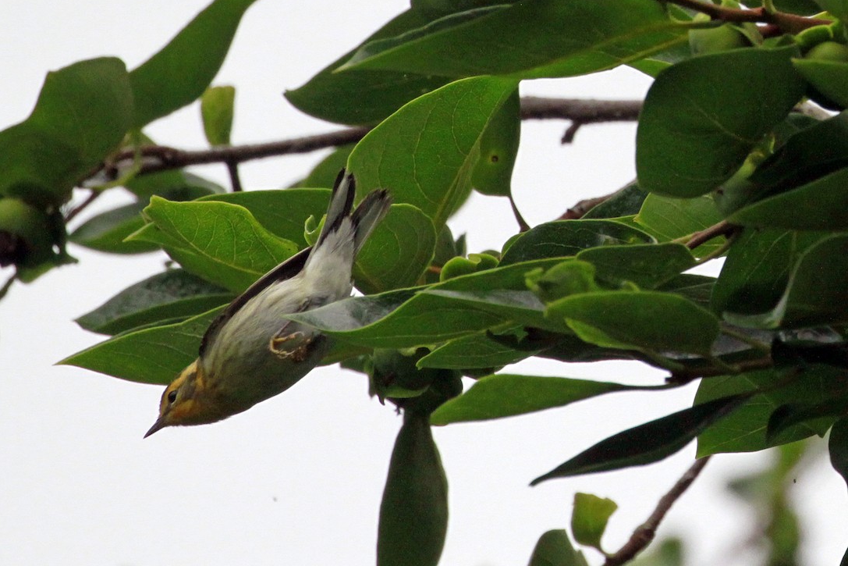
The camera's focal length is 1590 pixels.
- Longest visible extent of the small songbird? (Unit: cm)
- Somewhere around 11.5 cm.
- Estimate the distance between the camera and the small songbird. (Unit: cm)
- The camera is 53.5 cm from the small songbird.
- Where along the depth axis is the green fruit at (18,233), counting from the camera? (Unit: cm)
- 55.5 cm.
